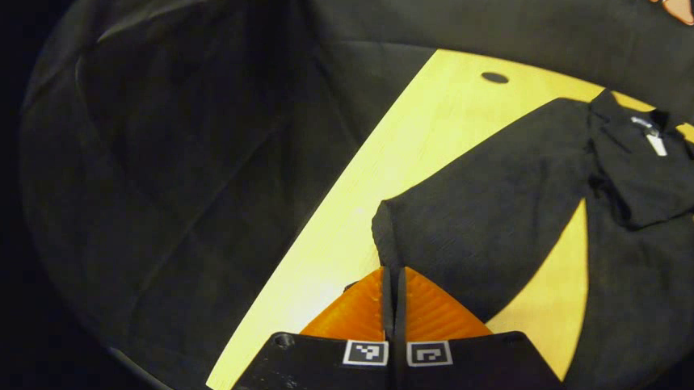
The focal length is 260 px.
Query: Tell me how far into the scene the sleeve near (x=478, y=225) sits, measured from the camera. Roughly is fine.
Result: 188 millimetres from the camera.
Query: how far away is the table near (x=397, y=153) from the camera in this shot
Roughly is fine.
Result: I'd estimate 263 millimetres.
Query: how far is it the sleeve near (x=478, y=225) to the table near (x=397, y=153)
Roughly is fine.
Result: Best guess: 123 millimetres.
